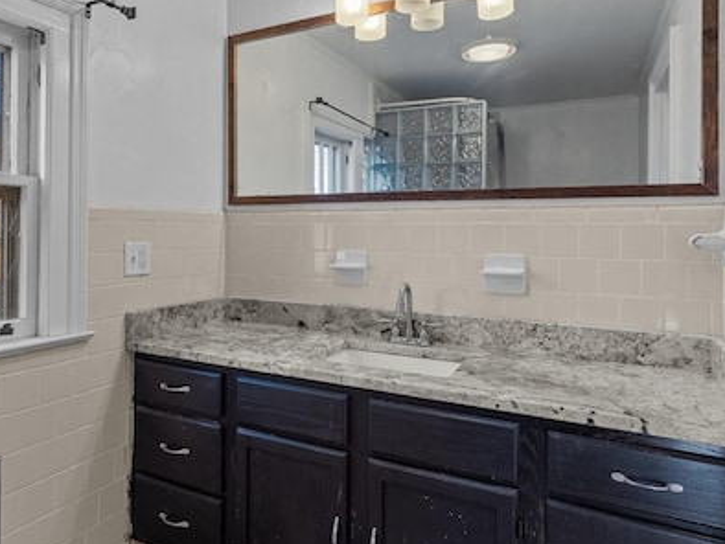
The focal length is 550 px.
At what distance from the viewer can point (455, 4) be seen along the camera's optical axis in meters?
2.03

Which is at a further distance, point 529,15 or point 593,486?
point 529,15

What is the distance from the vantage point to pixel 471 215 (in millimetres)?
2112

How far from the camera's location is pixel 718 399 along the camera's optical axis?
1.56 metres

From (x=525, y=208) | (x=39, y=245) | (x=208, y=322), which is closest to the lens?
(x=39, y=245)

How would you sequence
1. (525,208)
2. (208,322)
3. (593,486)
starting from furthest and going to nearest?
(208,322)
(525,208)
(593,486)

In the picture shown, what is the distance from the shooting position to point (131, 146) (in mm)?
1986

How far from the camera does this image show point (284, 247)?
7.98ft

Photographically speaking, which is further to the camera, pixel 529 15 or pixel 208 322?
pixel 208 322

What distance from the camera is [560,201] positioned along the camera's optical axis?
1986 millimetres

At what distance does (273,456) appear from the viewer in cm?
182

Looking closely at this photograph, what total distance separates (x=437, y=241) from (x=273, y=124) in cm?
92

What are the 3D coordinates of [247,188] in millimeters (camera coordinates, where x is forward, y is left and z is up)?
(2484, 536, 389)

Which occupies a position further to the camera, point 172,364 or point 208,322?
point 208,322

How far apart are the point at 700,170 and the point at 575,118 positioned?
1.30 feet

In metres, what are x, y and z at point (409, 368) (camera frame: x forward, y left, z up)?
(2.04, -0.15, -0.33)

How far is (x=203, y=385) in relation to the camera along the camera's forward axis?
191cm

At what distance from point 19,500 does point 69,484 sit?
7.2 inches

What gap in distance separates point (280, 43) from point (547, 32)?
3.63 ft

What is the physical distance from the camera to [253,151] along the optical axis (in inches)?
97.2

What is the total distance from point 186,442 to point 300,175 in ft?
3.80

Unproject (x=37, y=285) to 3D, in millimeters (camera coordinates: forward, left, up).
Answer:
(1739, 1078, -46)

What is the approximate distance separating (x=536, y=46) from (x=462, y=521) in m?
1.55
